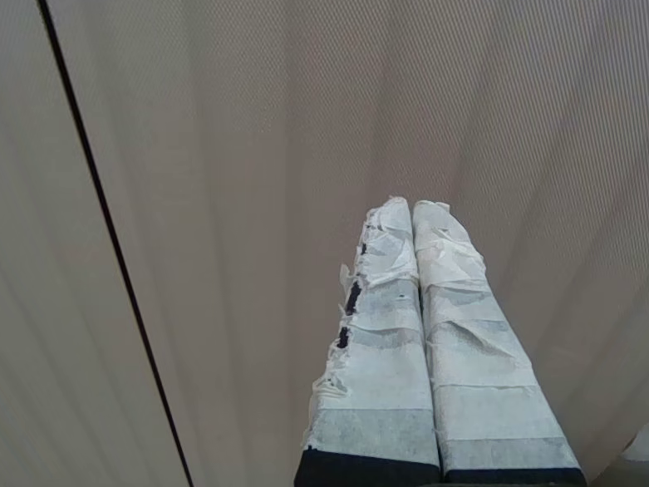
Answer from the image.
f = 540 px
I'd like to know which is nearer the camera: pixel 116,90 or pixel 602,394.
pixel 116,90
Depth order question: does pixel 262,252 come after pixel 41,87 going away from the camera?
Yes
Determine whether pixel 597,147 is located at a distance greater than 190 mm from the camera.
Yes
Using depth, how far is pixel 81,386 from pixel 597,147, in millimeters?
445
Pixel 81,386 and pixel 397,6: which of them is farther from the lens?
pixel 81,386
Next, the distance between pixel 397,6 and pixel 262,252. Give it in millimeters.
165
